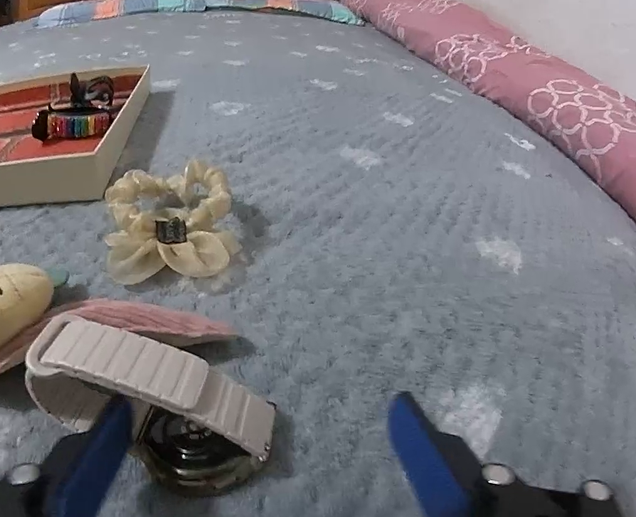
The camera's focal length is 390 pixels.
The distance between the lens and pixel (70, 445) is 3 in.
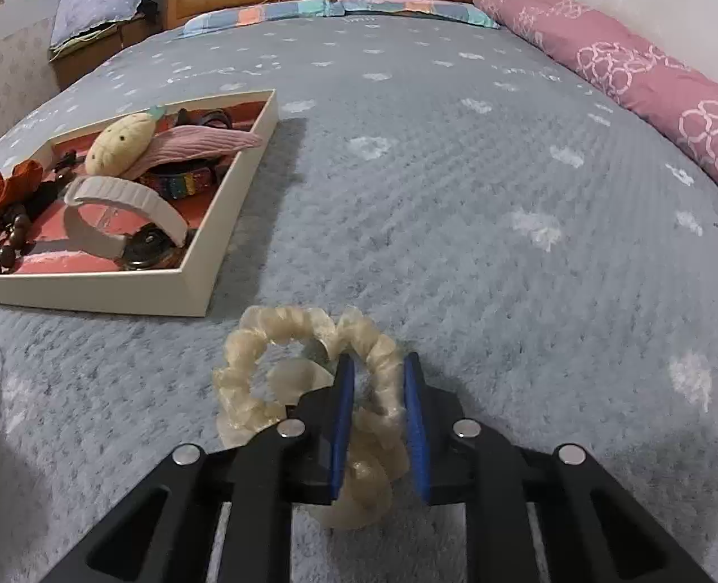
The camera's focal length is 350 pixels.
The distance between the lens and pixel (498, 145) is 11 in.
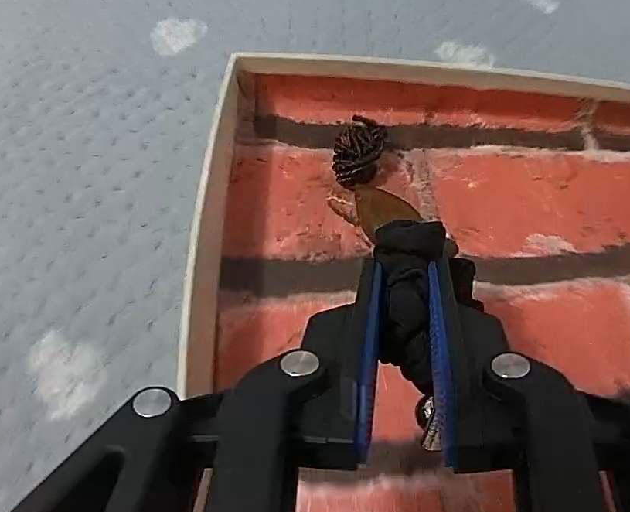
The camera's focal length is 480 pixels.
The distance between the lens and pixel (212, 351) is 7 in.
